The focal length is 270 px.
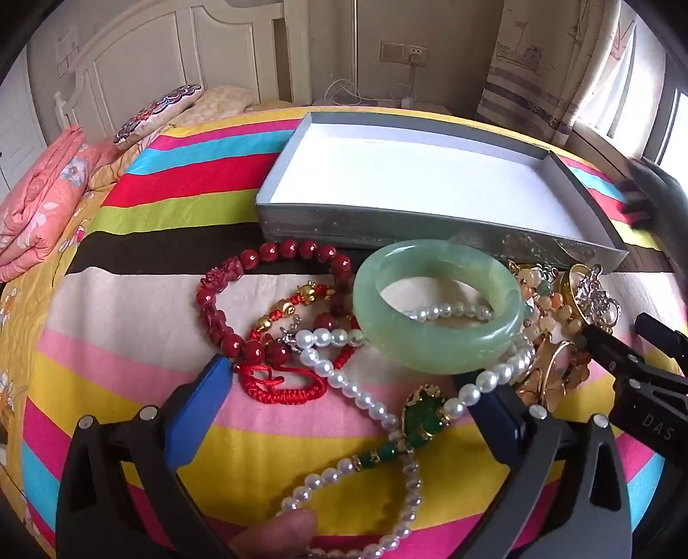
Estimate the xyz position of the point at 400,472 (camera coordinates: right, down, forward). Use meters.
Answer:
(0.023, 0.077, 0.086)

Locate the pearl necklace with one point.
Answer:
(340, 383)

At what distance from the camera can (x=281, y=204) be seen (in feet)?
0.430

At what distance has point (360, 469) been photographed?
0.086 metres

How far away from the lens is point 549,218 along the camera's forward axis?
182 mm

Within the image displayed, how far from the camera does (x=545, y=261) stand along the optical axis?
0.143 m

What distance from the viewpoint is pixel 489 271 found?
12.0 cm

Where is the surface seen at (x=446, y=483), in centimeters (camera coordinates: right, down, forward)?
(4.4, 8.4, 8.1)

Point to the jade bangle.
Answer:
(439, 305)

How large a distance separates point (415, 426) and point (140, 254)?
21.2cm

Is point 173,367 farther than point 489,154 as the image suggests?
No

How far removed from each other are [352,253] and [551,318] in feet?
0.420

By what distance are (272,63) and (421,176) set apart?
3.088ft

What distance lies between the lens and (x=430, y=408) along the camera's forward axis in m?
0.093

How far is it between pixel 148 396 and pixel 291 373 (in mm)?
81

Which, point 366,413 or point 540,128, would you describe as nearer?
point 366,413

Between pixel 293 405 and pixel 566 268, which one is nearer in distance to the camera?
pixel 293 405

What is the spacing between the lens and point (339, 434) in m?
0.098

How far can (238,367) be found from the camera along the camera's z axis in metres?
0.109
